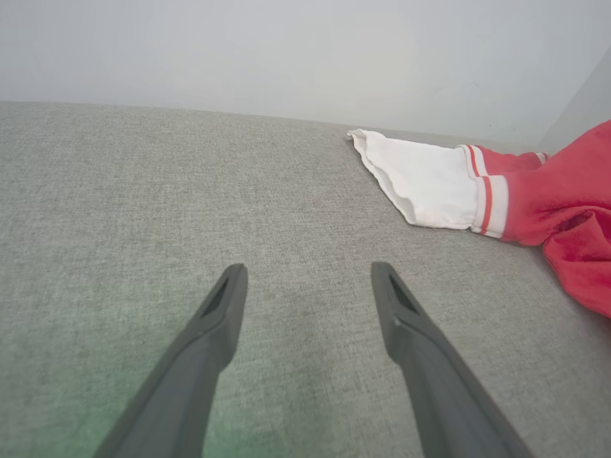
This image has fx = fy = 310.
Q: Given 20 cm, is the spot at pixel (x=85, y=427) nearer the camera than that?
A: yes
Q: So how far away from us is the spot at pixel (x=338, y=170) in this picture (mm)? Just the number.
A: 231
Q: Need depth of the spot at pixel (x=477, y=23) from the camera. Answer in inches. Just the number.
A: 17.6
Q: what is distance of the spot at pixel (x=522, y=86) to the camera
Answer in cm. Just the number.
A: 55.0
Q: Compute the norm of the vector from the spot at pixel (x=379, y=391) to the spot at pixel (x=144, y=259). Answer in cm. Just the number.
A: 11.7
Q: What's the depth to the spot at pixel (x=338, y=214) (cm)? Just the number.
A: 19.1
